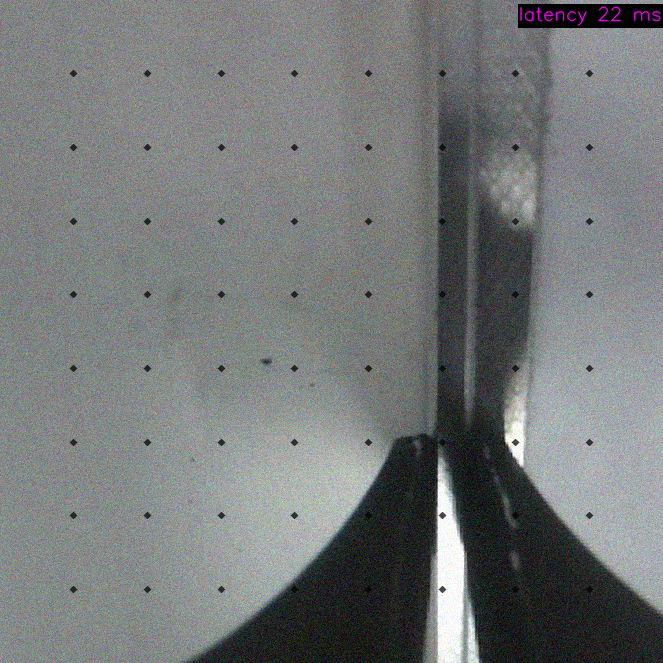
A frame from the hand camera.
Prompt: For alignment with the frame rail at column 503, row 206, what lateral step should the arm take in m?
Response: right 0.010

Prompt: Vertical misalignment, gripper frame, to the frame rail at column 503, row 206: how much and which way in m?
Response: up 0.048

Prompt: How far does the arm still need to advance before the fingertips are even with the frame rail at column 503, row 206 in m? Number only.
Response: 0.009

